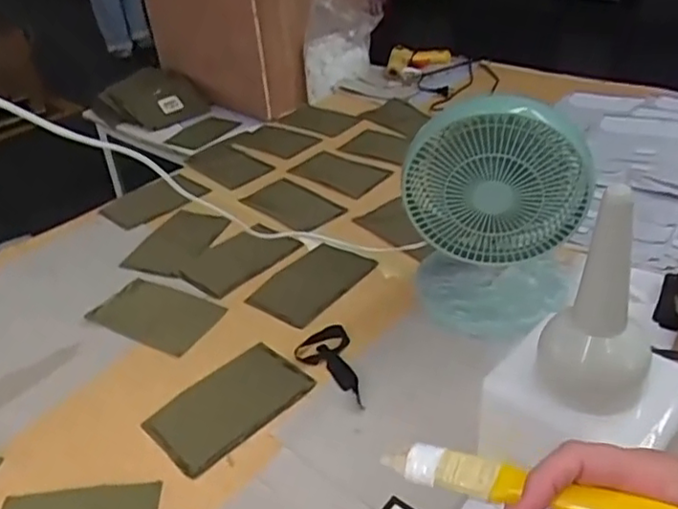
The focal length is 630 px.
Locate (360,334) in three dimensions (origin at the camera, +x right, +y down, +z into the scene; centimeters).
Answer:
(3.2, 12.2, 97.2)

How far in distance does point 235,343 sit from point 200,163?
0.613 meters

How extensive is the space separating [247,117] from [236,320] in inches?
31.14

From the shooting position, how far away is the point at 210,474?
2.298 feet

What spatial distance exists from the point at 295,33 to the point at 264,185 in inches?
15.30

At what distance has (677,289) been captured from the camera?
2.754ft

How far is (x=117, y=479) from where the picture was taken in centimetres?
70.4

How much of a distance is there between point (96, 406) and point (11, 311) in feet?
1.229

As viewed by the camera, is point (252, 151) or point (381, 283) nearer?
point (381, 283)

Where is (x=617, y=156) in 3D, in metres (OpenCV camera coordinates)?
(0.476, -0.168, 1.097)

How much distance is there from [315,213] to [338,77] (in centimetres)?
42.3

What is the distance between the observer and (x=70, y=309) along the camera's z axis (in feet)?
3.472

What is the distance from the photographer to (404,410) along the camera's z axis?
711 millimetres

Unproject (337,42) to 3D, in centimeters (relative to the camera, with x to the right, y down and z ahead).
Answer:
(-0.4, -44.9, 134.6)

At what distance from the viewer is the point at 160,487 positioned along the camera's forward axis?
0.691 meters

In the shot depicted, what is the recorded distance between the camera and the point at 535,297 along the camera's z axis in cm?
85.3

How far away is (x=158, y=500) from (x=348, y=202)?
0.628 metres

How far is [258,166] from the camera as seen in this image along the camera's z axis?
4.237 feet

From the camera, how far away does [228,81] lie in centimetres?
149.7

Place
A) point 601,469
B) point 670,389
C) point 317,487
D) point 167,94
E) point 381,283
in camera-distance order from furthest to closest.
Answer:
point 167,94, point 381,283, point 317,487, point 670,389, point 601,469

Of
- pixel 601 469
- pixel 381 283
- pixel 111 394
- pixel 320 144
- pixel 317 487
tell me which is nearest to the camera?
pixel 601 469

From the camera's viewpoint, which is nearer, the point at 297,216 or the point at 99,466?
the point at 99,466

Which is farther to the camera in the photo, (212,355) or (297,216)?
(297,216)
